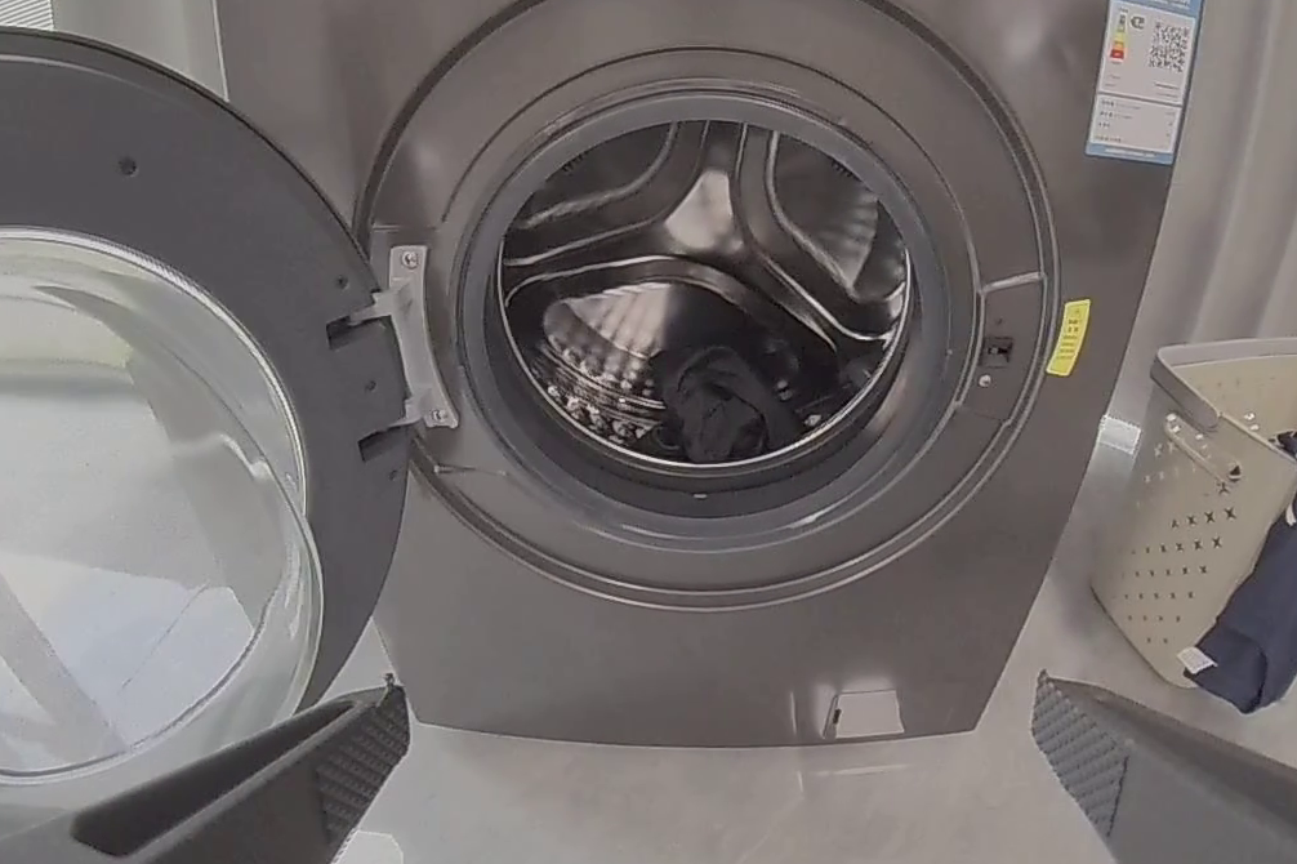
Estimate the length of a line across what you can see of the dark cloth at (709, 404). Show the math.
Physical size ≈ 9.8 cm
Opposite edges: (668, 418), (771, 385)
Apparent size = √((771 − 668)² + (418 − 385)²) = 108 px
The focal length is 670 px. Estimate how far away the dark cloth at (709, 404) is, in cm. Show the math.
Distance = focal length × physical size / apparent size = 670 × 9.8 / 108 = 60.8 cm
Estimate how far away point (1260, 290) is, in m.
1.021
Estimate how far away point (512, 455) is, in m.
0.462
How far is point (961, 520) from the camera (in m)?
0.483
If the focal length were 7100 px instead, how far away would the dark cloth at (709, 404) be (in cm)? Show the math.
Distance = focal length × physical size / apparent size = 7100 × 9.8 / 108 = 644.3 cm
